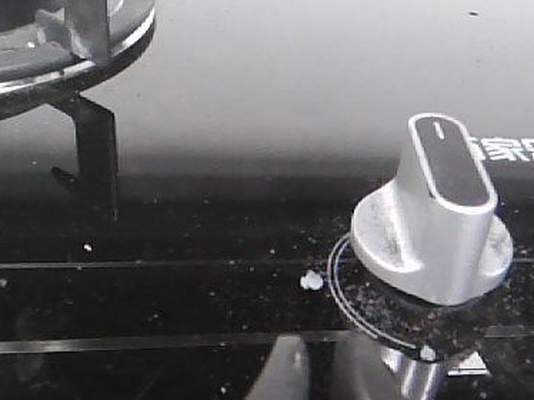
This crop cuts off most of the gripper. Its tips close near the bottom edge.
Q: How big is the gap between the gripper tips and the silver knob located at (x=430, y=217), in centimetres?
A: 6.1 centimetres
